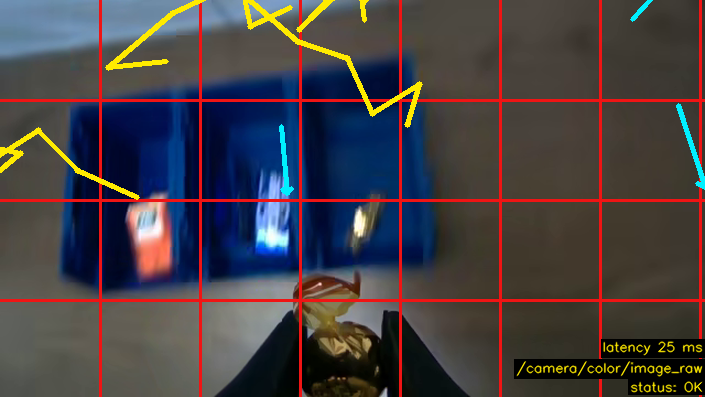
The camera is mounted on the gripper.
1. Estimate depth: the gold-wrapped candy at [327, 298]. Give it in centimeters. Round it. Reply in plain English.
It's roughly 9 cm from the lens.
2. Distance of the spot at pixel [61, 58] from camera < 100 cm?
yes
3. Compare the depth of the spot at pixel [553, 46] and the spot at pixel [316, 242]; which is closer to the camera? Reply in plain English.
Closer: the spot at pixel [316, 242]
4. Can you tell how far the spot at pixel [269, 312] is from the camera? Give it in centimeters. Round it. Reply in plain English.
Looks like 34 cm.
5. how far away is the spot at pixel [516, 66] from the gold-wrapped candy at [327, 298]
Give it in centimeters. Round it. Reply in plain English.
Somewhere around 35 cm.
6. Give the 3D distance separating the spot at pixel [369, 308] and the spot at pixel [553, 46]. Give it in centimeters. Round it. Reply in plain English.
Best guess: 31 cm.
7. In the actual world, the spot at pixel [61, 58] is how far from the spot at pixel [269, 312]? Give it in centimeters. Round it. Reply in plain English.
Somewhere around 39 cm.
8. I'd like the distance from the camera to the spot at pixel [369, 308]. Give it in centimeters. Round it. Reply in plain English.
I'd estimate 33 cm.
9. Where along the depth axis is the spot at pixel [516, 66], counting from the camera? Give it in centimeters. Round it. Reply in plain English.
Maybe 36 cm.
